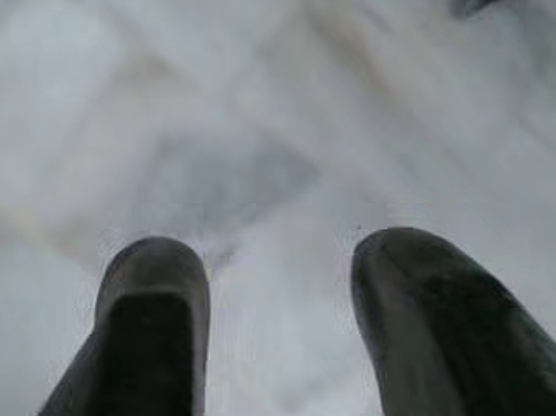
1. Need to know if the spot at pixel column 173, row 226 is further from the camera than the spot at pixel column 310, row 13. Reply YES or NO.
NO
2. Tell me the distance from the camera to the spot at pixel column 489, row 120. Give it in cm.
About 83.3 centimeters from the camera.
3. Any idea how far the spot at pixel column 310, row 13 is from the spot at pixel column 173, row 226 (cm)?
roughly 32.9 centimeters
